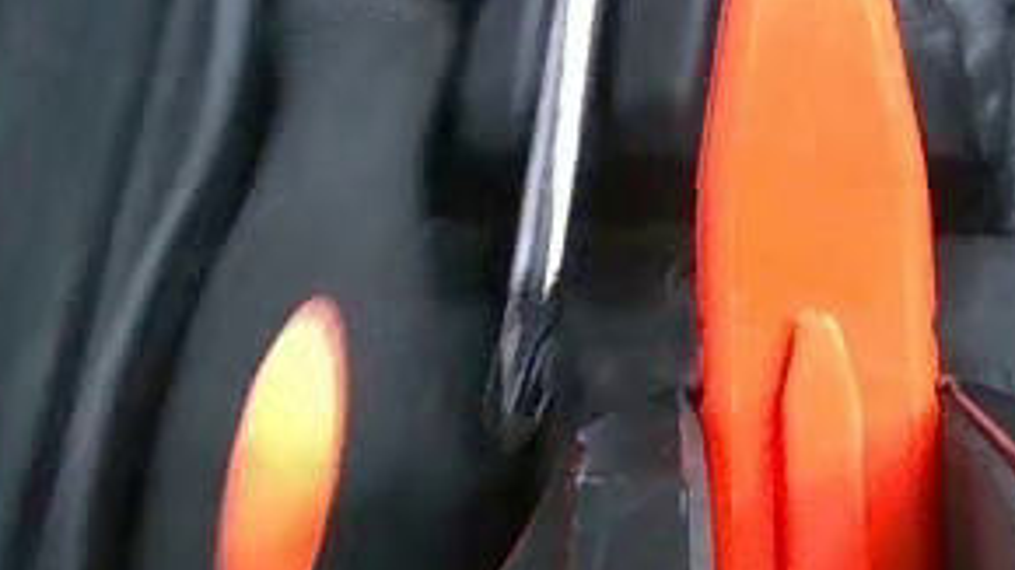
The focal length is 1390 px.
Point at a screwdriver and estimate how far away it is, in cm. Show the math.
Position in the image: (817, 253)
Endpoints: (697, 295), (931, 286)
Span in pixels = sqrt((931 - 697)^2 + (295 - 286)^2) = 234 px
Actual span ≈ 1.6 cm
Depth = focal length * actual span / span in pixels = 1390 * 1.6 / 234 = 9.5 cm
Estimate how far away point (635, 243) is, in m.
0.130
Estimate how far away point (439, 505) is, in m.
0.118
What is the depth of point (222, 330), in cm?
12.1
